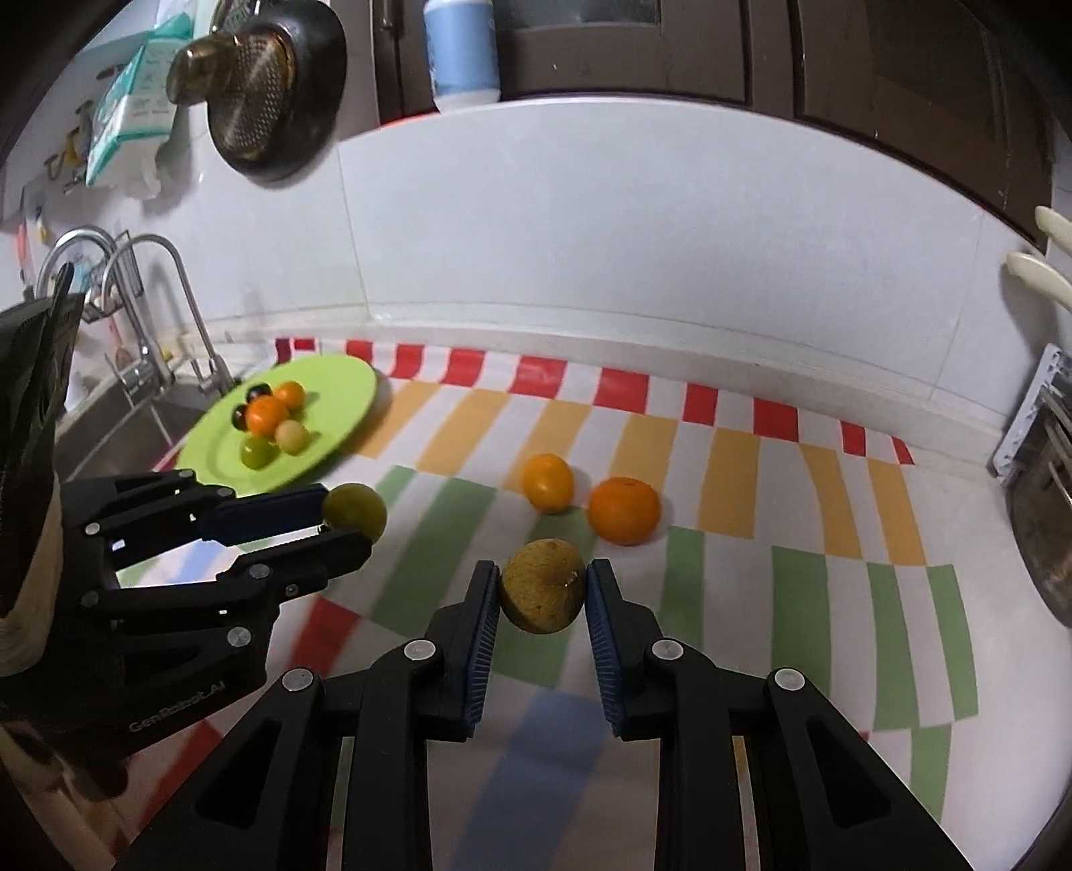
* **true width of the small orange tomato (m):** 0.032
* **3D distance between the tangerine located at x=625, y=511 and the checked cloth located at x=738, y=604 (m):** 0.082
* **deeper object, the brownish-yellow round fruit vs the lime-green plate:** lime-green plate
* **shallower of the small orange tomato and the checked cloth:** checked cloth
